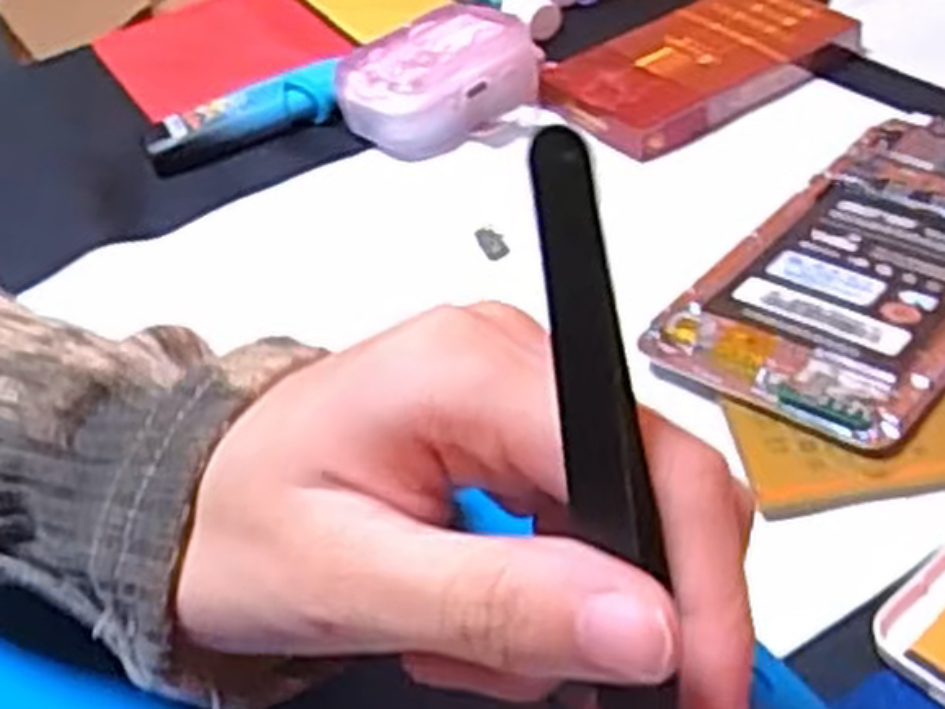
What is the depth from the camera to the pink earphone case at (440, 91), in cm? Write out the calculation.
Edges: (347, 128), (531, 36)
True span parallel to the image plane ≈ 7.1 cm
Apparent span = √((531 - 347)² + (128 - 36)²) = 206 px
Focal length ≈ 1280 px
Distance from the camera = focal length × true span / apparent span = 1280 × 7.1 / 206 = 44.1 cm
